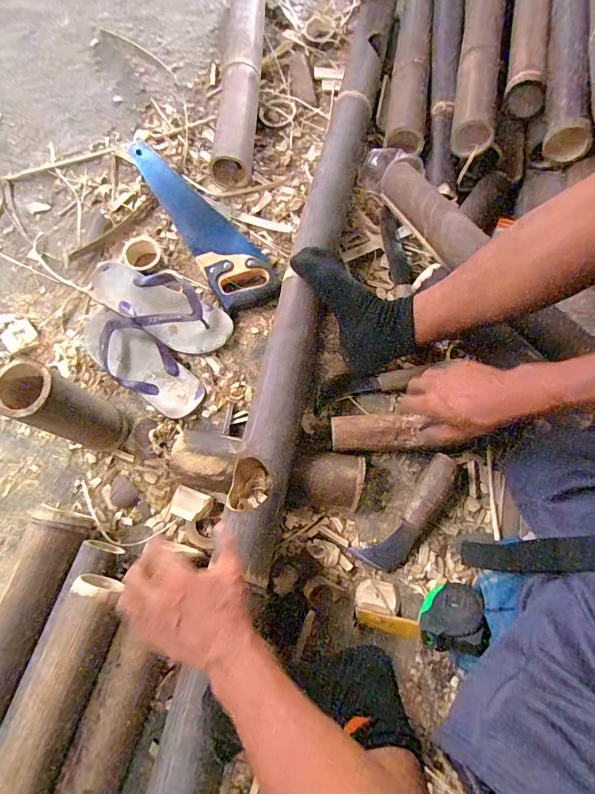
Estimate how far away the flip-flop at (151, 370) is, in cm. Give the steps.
Endpoints: (86, 321), (199, 408)
True size ≈ 23.5 cm
Size in pixels = √((199 − 86)² + (408 − 321)²) = 143 px
Focal length ≈ 400 px
Distance = focal length × true size ÷ size in pixels = 400 × 23.5 ÷ 143 = 65.7 cm
